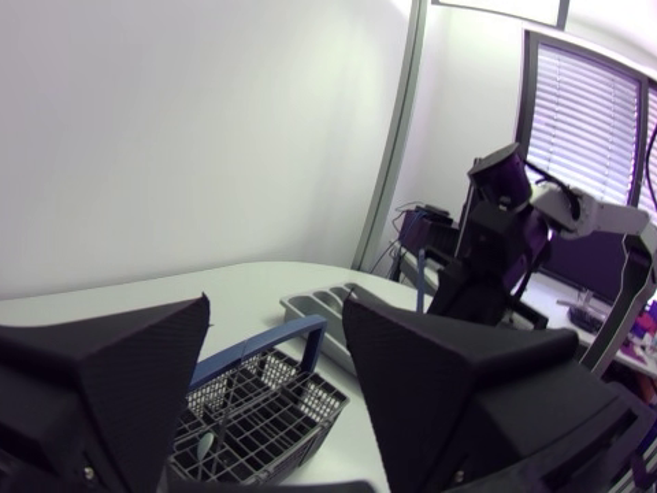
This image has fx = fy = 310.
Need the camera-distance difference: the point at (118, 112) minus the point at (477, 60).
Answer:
-1.405m
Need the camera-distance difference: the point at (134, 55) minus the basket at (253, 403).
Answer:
0.144m
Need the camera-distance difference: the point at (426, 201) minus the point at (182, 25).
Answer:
1.737m
